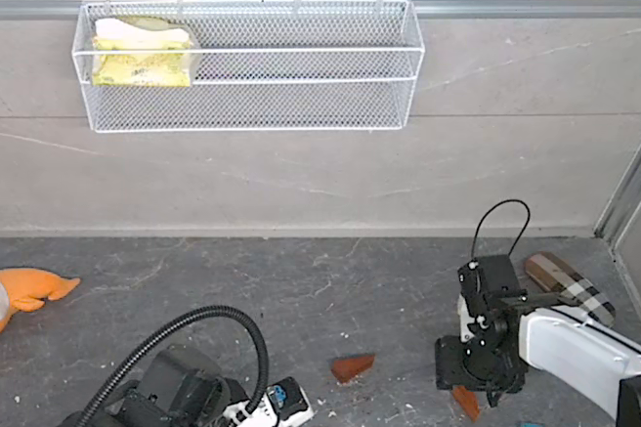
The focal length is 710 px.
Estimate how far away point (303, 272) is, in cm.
118.4
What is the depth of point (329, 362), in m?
1.06
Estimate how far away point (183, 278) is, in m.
1.18
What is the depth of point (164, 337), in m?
0.59
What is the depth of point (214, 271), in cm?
118.6
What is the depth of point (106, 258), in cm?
120.8
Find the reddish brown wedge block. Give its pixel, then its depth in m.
(346, 367), 1.040 m
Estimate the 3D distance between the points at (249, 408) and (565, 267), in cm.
70.3
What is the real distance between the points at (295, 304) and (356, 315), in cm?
9.7
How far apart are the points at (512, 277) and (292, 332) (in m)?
0.37
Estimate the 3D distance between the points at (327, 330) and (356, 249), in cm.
18.5
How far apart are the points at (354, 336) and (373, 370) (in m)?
0.07
